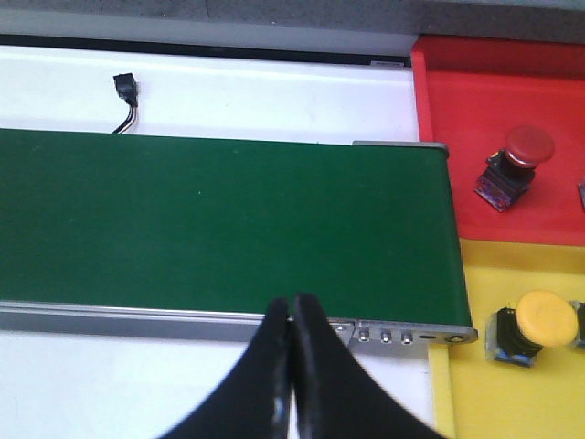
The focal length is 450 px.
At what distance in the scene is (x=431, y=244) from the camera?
32.6 cm

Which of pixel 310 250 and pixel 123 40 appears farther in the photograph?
pixel 123 40

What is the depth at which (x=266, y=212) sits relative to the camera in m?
0.340

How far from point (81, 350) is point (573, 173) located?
0.470 m

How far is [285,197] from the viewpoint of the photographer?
0.347 metres

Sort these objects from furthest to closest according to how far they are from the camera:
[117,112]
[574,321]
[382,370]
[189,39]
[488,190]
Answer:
1. [189,39]
2. [117,112]
3. [488,190]
4. [382,370]
5. [574,321]

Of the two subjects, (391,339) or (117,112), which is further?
(117,112)

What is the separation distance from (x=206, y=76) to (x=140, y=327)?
0.297 meters

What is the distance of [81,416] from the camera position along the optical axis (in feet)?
1.082

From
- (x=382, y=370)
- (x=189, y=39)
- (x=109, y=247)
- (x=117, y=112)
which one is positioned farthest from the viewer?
(x=189, y=39)

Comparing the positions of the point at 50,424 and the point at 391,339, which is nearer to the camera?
the point at 391,339

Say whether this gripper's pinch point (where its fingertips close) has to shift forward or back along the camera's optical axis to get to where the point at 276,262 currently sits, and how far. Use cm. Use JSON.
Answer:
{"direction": "forward", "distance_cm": 20.2}

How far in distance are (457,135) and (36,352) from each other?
43.0 centimetres

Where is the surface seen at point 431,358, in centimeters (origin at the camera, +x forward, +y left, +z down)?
(32.5, -10.2, 10.7)

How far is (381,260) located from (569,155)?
26.7 cm

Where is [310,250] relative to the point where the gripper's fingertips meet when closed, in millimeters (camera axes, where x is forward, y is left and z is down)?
(208, -12, -2)

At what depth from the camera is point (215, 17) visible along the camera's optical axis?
473 mm

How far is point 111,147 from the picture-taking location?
0.369 meters

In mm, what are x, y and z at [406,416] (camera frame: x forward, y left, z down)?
(65, -17, 30)

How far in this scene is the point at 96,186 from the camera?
0.350m

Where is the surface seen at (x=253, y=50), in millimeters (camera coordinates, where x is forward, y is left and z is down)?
(533, 42, -186)

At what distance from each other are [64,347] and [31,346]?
2.6 centimetres

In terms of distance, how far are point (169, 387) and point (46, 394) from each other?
0.091m

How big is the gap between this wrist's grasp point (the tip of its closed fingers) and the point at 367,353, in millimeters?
258

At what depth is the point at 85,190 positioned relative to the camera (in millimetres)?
348

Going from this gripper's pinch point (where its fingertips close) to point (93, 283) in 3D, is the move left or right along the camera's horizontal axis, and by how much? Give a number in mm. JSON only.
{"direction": "left", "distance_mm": 137}

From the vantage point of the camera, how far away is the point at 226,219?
33.6cm
